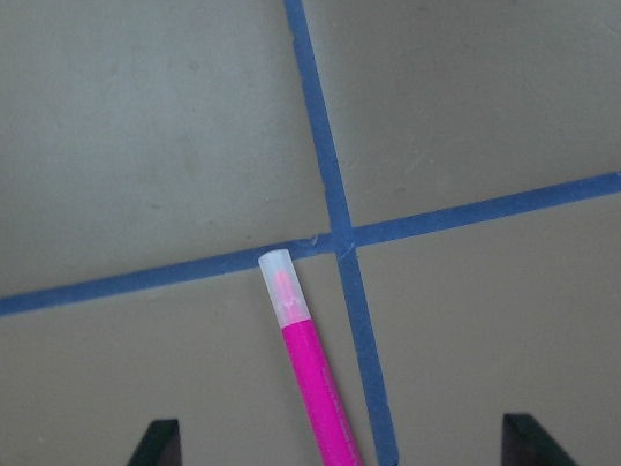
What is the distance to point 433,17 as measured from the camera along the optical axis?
0.28 m

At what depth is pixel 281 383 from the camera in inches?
9.88

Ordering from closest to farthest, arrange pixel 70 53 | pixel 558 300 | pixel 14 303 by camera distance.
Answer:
pixel 558 300
pixel 14 303
pixel 70 53

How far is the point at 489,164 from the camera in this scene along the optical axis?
26.6 cm

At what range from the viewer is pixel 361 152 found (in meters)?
0.27

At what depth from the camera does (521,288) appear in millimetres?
251

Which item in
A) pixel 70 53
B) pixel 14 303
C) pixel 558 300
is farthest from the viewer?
pixel 70 53

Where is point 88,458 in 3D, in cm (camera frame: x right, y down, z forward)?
(-10.5, 10.7, 25.0)

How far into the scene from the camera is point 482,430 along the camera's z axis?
0.784ft

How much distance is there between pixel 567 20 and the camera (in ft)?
0.92

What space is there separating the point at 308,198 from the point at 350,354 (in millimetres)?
79

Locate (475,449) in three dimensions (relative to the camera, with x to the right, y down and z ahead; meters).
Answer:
(0.073, 0.096, 0.238)

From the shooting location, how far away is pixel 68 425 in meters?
0.25

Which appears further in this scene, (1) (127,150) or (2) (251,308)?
(1) (127,150)

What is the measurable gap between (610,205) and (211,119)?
201 mm

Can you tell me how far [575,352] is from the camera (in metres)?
0.24

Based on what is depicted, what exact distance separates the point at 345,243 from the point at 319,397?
0.240ft

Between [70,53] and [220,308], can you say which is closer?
[220,308]

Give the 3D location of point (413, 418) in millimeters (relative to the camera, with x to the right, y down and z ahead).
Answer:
(46, 84, 243)

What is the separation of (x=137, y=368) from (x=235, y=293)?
5.9 cm

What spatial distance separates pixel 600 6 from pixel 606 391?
7.55 inches

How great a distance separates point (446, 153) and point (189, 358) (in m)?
0.16

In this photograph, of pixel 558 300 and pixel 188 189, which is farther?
pixel 188 189
